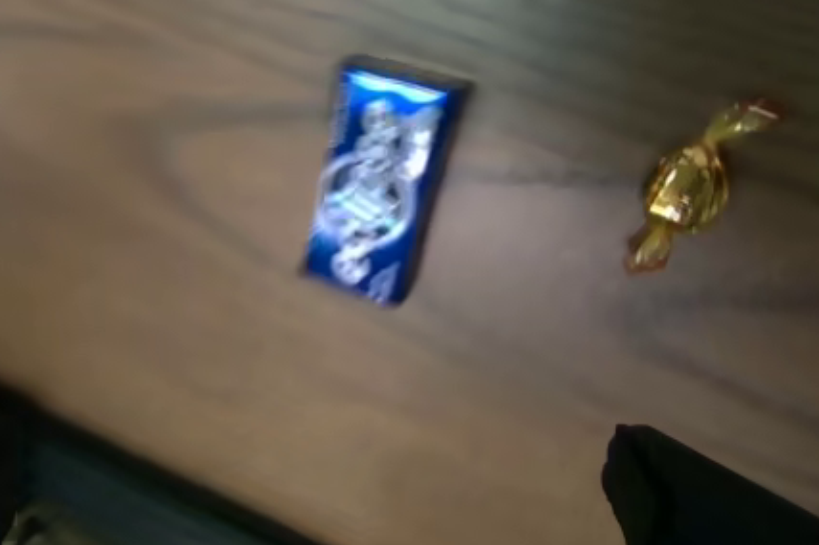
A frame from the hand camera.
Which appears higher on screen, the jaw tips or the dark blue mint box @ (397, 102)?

the dark blue mint box @ (397, 102)

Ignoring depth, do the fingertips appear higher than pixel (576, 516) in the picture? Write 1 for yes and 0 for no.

1

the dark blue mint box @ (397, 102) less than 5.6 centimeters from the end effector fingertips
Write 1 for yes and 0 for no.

0

